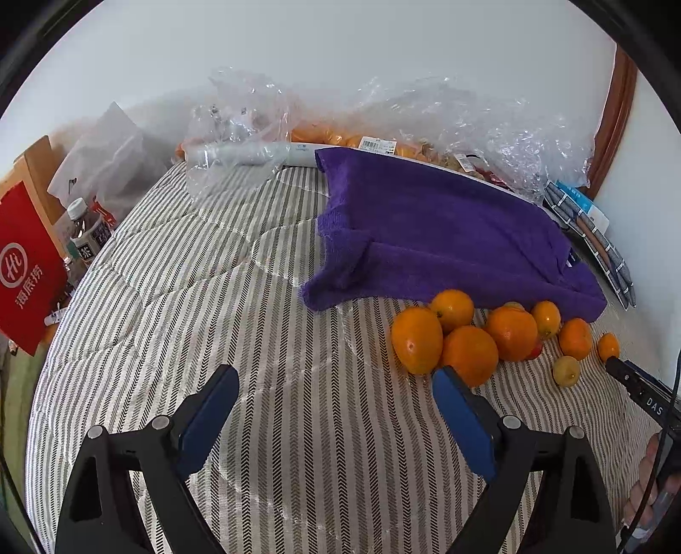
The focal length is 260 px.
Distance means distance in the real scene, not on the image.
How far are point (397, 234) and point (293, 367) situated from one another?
158mm

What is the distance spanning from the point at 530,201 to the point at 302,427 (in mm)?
464

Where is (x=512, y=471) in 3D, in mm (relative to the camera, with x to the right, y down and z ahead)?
(46, 46, 45)

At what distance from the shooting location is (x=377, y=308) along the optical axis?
18.5 centimetres

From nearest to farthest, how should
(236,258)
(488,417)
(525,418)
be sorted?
(488,417) < (525,418) < (236,258)

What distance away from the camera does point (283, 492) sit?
0.326 ft

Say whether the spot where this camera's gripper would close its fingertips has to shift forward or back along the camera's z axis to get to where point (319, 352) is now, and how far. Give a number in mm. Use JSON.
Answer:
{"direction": "forward", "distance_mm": 26}

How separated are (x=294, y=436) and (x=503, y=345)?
14.3 cm

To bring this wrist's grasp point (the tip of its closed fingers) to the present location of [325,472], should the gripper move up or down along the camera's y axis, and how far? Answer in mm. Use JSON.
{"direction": "down", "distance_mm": 54}

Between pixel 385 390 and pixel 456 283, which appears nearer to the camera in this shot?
pixel 385 390

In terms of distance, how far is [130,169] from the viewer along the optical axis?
12.18 inches

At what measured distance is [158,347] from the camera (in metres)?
0.139

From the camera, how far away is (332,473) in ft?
0.359

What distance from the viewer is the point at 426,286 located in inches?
7.24

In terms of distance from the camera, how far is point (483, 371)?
0.136 m

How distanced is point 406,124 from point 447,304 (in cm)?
37.5

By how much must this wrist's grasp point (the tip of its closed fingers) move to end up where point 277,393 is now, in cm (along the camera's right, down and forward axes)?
(-3.3, 2.0, 0.6)

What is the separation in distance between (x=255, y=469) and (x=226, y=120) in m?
0.355

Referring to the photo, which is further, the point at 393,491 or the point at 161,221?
the point at 161,221

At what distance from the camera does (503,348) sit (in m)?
0.149

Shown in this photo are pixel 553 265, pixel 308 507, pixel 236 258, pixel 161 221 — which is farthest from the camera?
pixel 553 265

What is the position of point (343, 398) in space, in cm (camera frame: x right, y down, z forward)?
(0.4, 5.8, 14.0)

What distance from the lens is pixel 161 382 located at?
12.6 centimetres

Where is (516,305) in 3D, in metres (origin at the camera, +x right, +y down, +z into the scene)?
(0.149, 0.009, 0.179)

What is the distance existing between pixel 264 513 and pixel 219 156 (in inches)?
12.21

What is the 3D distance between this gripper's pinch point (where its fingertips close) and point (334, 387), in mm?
22
